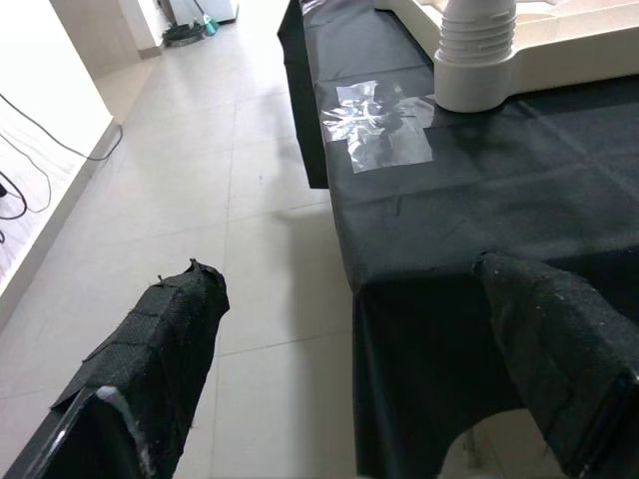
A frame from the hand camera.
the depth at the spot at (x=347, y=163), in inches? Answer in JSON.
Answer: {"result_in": 11.1}
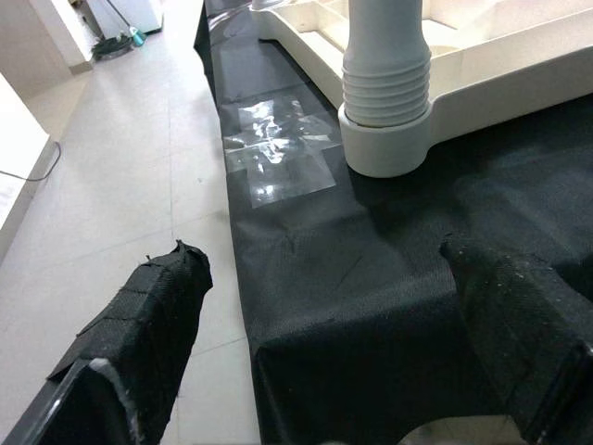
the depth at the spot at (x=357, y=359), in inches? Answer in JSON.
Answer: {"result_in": 6.2}
